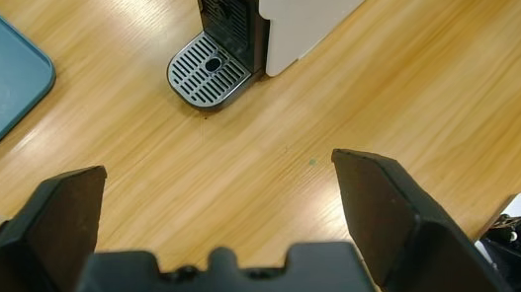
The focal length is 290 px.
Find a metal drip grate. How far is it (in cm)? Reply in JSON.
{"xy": [205, 73], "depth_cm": 33.7}
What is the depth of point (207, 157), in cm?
34.1
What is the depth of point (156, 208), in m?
0.333
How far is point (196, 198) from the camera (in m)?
0.331
